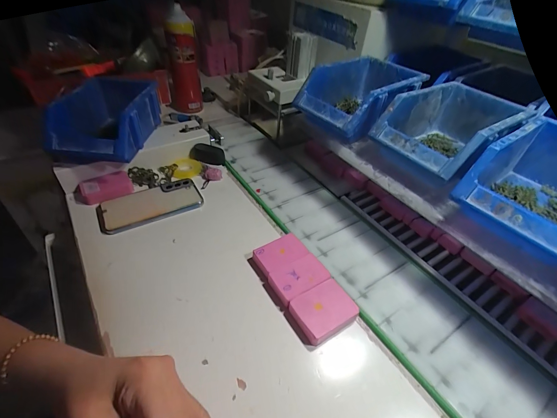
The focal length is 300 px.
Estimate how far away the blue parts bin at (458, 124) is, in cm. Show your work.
Edges: (369, 135), (534, 111)
Physical size across the view ≈ 22.6 cm
Apparent size = sqrt((534 - 369)^2 + (135 - 111)^2) = 167 px
Depth = focal length * physical size / apparent size = 300 * 22.6 / 167 = 40.6 cm
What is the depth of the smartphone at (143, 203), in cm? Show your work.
Edges: (98, 221), (199, 191)
Physical size across the view ≈ 16.8 cm
Apparent size = sqrt((199 - 98)^2 + (221 - 191)^2) = 105 px
Depth = focal length * physical size / apparent size = 300 * 16.8 / 105 = 48.0 cm
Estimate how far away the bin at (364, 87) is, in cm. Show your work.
Edges: (292, 105), (429, 76)
Physical size across the view ≈ 22.3 cm
Apparent size = sqrt((429 - 292)^2 + (105 - 76)^2) = 140 px
Depth = focal length * physical size / apparent size = 300 * 22.3 / 140 = 47.8 cm
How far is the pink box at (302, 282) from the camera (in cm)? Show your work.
Edges: (275, 293), (321, 263)
Physical size across the view ≈ 7.0 cm
Apparent size = sqrt((321 - 275)^2 + (293 - 263)^2) = 55 px
Depth = focal length * physical size / apparent size = 300 * 7.0 / 55 = 38.2 cm
